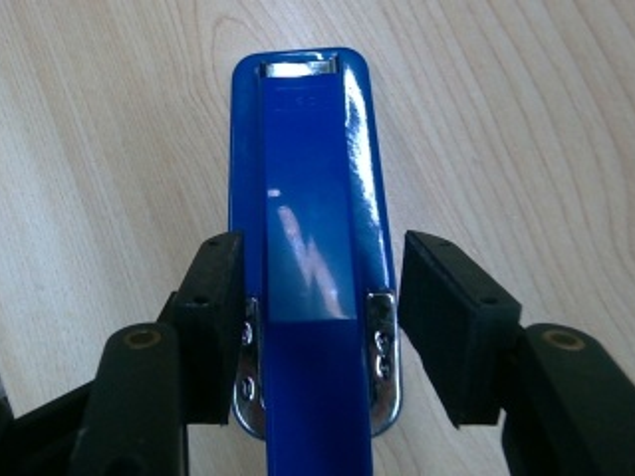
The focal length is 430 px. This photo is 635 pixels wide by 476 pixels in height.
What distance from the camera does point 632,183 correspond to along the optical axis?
0.16 meters

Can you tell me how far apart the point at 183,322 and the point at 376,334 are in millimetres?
79

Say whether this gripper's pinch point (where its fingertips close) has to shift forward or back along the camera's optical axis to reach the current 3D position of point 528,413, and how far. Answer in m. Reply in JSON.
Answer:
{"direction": "back", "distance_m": 0.048}

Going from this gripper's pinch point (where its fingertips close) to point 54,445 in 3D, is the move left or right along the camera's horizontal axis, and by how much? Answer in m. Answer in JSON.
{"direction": "left", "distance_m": 0.037}

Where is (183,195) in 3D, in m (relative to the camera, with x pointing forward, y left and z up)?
(0.155, 0.049, 0.016)

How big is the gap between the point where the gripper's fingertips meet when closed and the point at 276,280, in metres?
0.01

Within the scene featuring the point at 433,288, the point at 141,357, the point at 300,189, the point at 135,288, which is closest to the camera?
the point at 141,357

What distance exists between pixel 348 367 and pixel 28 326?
12.1 cm

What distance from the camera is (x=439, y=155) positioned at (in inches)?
6.22

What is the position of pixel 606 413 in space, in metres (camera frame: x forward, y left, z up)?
(0.054, -0.035, -0.021)

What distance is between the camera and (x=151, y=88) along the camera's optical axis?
15.8 cm

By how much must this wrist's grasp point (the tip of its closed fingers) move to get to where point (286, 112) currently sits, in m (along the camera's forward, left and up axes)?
(0.009, 0.009, 0.042)

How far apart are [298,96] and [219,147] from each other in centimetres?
4.9

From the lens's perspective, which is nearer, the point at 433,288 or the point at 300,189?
the point at 433,288

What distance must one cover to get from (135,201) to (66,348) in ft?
0.19

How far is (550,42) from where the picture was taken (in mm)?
162

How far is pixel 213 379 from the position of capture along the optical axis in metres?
0.07

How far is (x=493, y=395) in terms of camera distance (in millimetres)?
75

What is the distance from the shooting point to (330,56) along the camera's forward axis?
0.499ft

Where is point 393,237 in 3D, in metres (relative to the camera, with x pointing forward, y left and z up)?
(0.156, -0.027, 0.000)

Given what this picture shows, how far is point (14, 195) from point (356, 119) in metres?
0.13

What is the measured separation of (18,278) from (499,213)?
0.579 feet

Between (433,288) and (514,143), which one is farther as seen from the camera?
(514,143)

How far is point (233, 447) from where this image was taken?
149 mm

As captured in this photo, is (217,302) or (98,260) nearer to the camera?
(217,302)

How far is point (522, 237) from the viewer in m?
0.16

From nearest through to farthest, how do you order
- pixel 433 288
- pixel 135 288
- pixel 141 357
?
1. pixel 141 357
2. pixel 433 288
3. pixel 135 288
